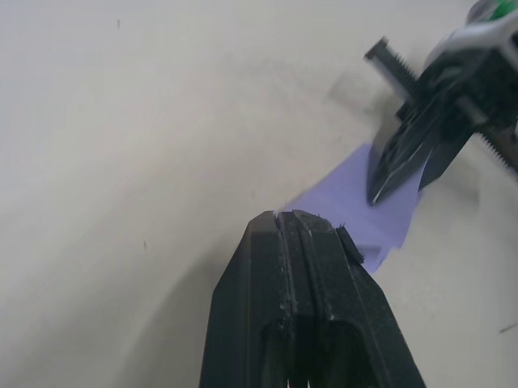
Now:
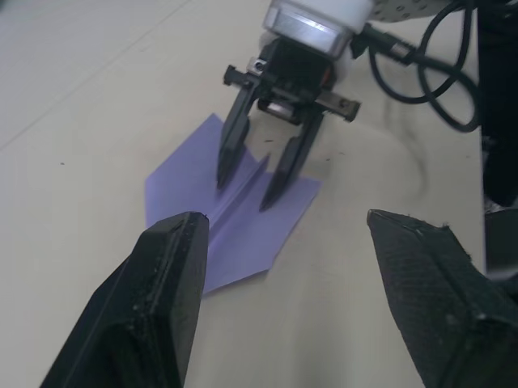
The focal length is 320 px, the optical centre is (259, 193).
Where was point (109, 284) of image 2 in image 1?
on the gripper
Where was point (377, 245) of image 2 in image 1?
on the gripper
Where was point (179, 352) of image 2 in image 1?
on the gripper
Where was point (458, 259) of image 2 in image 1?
on the gripper
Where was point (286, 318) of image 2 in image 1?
hidden
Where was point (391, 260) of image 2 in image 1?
on the gripper
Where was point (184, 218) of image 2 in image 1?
on the gripper
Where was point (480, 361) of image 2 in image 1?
on the gripper
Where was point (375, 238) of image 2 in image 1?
on the gripper
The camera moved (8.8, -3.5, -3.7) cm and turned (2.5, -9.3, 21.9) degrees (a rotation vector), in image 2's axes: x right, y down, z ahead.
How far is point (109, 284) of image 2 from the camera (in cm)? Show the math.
Match in image 1: it moves with the camera, so can't triangulate
Estimated depth ≈ 6.4 cm
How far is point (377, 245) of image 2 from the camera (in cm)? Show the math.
Match in image 1: it moves with the camera, so can't triangulate
Estimated depth ≈ 9.7 cm
